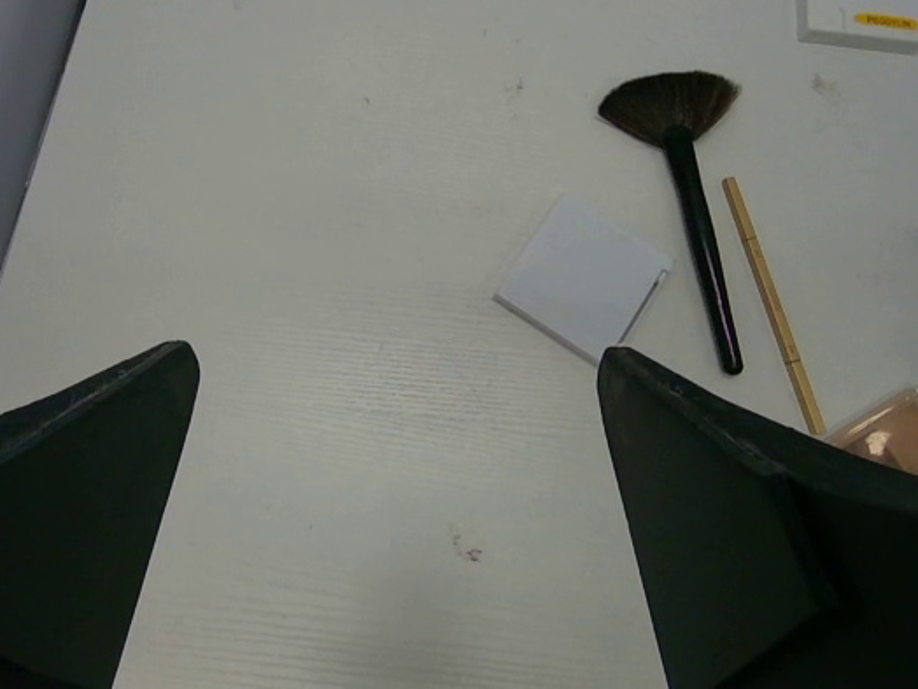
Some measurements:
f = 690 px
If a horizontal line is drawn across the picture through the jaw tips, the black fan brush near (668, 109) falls above it.
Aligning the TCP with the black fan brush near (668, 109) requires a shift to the right.
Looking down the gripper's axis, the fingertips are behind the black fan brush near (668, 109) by 10 inches.
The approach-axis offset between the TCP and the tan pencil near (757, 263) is 7 inches.
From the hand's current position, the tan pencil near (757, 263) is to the right.
